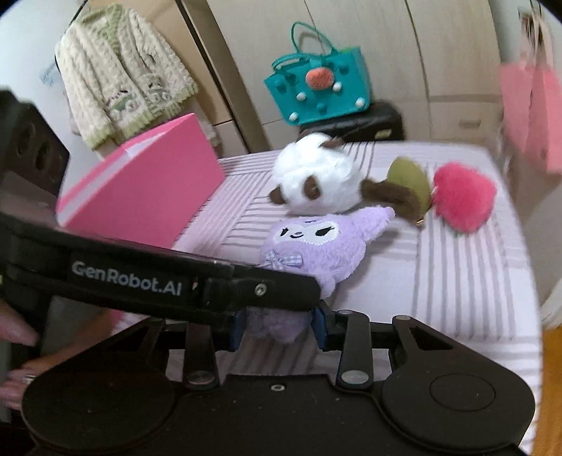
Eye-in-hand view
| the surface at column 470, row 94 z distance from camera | 64 centimeters |
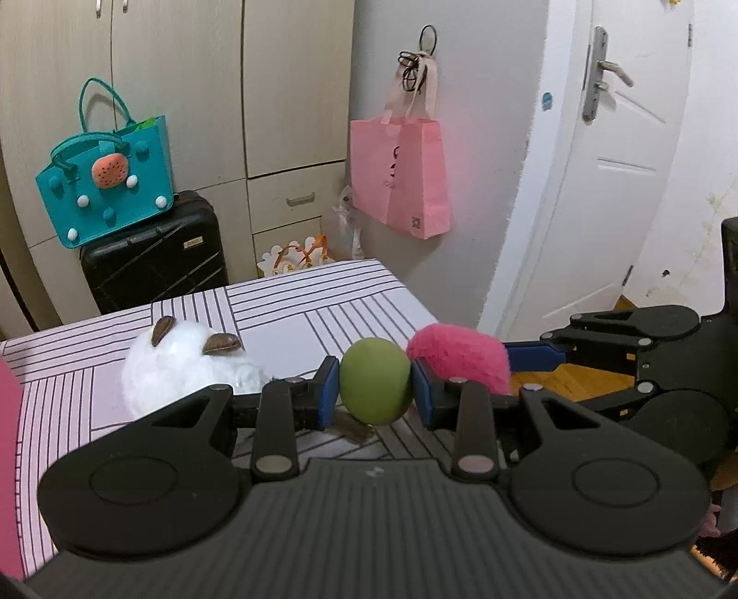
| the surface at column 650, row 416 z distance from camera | 9 centimeters |
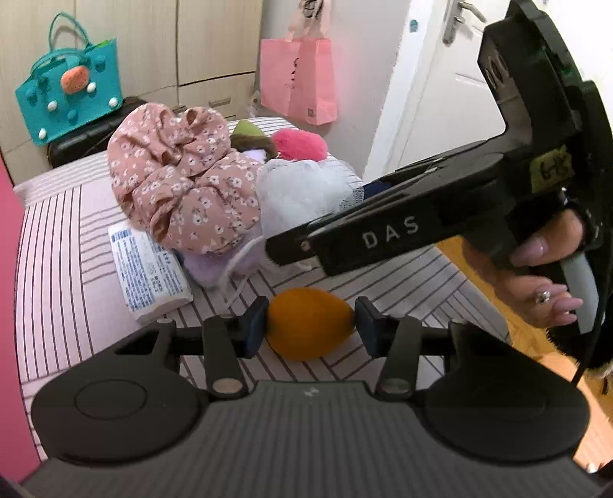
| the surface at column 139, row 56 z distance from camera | 66 centimeters |
